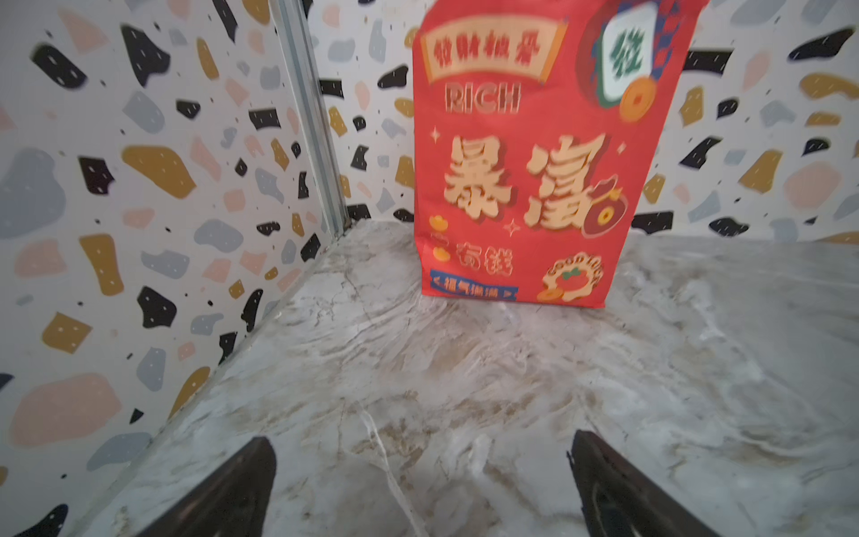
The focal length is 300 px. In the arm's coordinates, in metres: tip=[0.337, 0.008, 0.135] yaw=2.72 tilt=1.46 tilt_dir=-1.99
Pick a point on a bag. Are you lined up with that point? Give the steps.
Bag: pixel (547, 83)
Going straight down, the gripper lands: below the image
Error right in the image: about 0.095 m
Error up in the image: about 0.203 m
Image right, in the arm's axes = (cos(yaw), sin(yaw)) = (cos(2.72), sin(2.72)) = (-0.912, 0.409)
Image up, in the arm's axes = (-sin(yaw), cos(yaw)) = (-0.409, -0.912)
Move = error right * image right + error up * image up = 0.095 * (-0.912, 0.409) + 0.203 * (-0.409, -0.912) = (-0.170, -0.146) m
Goal = tip + move = (0.337, 0.008) + (-0.170, -0.146) = (0.167, -0.138) m
Distance to move = sqrt((-0.170)^2 + (-0.146)^2) = 0.224 m
Lined up (within 0.02 m)? 0.224 >= 0.02, so no
